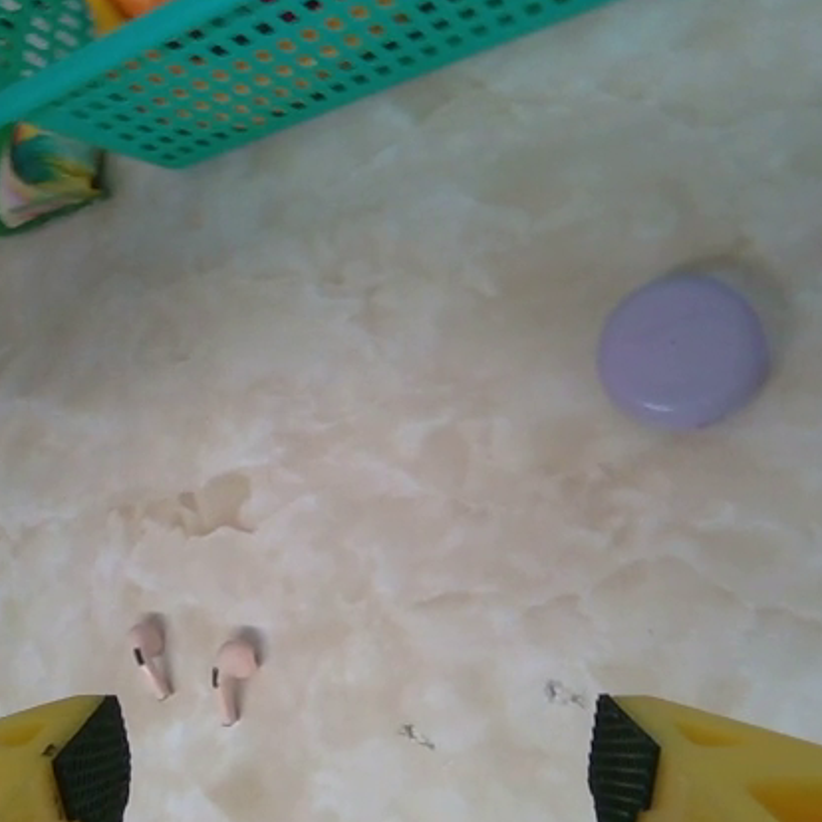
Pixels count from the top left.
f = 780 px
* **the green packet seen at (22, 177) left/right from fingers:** left: 183 millimetres
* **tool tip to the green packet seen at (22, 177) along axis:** 381 millimetres
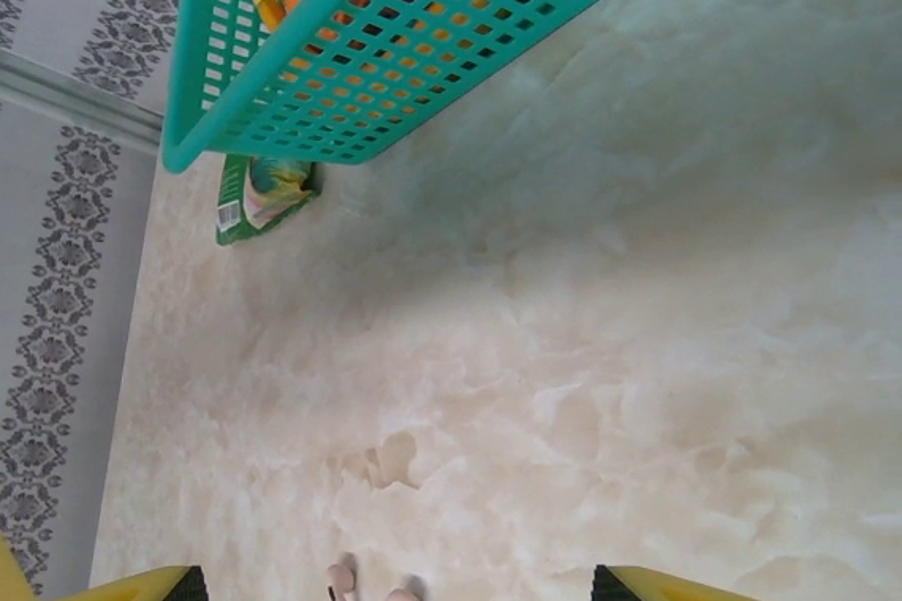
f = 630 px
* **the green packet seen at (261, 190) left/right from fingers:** left: 92 millimetres
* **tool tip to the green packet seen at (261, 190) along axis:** 367 millimetres
